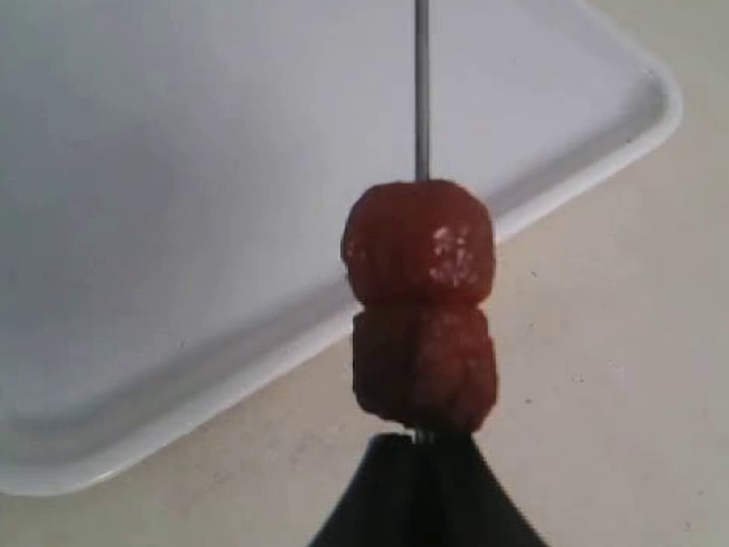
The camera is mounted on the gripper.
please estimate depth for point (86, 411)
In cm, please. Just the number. 19.6
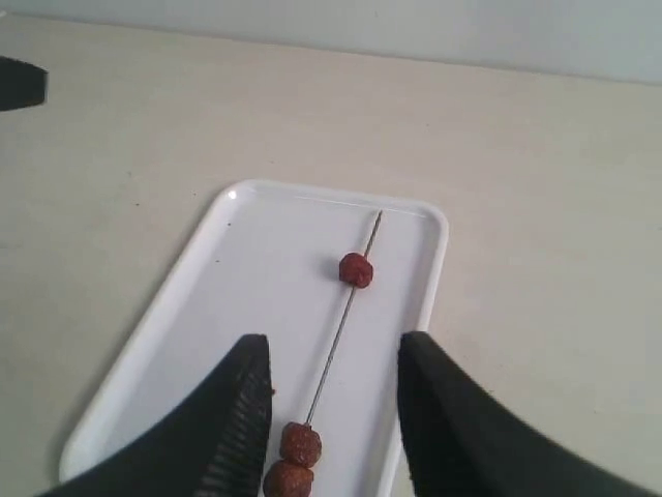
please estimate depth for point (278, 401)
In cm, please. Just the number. 31.6
